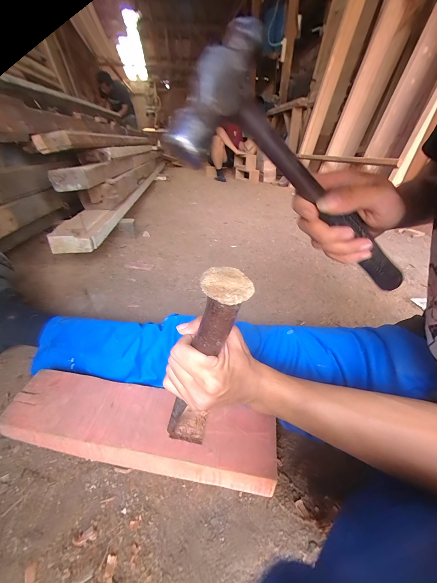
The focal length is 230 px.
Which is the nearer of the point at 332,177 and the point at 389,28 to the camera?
the point at 332,177

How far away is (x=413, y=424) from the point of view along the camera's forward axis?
194 millimetres

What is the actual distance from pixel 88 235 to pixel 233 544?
78.5cm

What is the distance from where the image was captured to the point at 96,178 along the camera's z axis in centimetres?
84.0

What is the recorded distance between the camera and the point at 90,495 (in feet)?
1.049

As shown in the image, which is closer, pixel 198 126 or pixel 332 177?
pixel 198 126

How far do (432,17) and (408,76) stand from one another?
0.238 metres

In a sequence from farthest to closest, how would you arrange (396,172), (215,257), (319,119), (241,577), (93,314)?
(319,119) → (396,172) → (215,257) → (93,314) → (241,577)

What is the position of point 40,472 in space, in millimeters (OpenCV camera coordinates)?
(-257, 262, 336)

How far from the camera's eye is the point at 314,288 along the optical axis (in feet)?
2.610

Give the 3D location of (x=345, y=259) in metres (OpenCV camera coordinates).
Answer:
(0.134, -0.034, 0.246)

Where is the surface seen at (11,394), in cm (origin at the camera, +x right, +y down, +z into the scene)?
(-38.8, 19.3, 43.6)

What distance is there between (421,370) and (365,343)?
0.089m

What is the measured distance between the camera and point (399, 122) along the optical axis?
1447mm

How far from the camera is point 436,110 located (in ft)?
3.815

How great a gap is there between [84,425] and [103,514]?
112 mm

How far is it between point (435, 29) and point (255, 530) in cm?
226.7

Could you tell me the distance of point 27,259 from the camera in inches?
30.68

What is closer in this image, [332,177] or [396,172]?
[332,177]

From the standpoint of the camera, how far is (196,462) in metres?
0.309

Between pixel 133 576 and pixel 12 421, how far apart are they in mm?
256

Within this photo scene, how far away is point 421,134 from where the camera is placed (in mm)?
1214

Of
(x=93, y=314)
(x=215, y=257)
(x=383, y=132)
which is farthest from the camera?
(x=383, y=132)
